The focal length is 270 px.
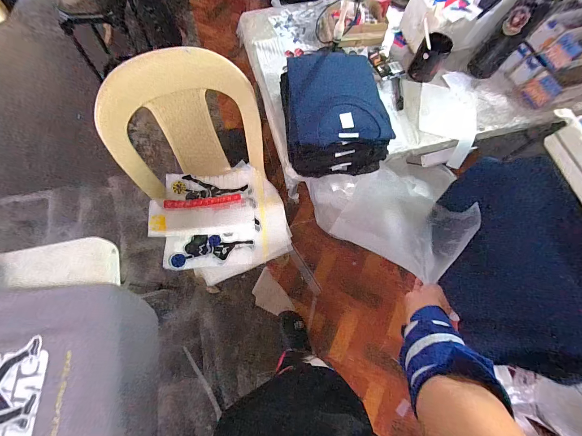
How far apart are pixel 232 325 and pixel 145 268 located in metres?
0.548

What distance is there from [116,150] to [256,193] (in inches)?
18.02

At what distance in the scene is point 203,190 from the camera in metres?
1.045

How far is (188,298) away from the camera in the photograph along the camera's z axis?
1321 mm

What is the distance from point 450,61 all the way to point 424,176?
40.3cm

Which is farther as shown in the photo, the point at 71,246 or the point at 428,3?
the point at 428,3

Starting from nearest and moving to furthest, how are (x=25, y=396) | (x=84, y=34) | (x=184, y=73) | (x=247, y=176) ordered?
(x=25, y=396), (x=184, y=73), (x=247, y=176), (x=84, y=34)

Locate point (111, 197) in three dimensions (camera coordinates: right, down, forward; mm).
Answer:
(-994, -115, 1501)

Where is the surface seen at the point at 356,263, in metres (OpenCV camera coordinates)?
(0.337, 0.238, 1.400)

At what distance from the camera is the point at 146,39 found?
1.588 metres

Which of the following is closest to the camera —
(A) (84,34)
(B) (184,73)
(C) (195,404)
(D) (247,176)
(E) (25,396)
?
(E) (25,396)

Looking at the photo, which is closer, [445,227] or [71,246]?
[71,246]

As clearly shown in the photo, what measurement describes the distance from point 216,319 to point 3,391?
2.814 feet

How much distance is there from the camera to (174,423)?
45.53 inches

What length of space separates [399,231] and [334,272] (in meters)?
0.694

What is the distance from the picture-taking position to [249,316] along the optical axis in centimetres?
133.8

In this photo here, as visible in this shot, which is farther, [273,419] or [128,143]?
[128,143]

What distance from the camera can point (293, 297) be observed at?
1.369 metres

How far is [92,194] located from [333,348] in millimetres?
1523

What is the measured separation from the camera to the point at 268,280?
1.382m

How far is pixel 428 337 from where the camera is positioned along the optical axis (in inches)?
15.92

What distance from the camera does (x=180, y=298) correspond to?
1.310 meters

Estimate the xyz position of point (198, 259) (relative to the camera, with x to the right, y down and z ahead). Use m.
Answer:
(-0.316, 0.144, 0.929)
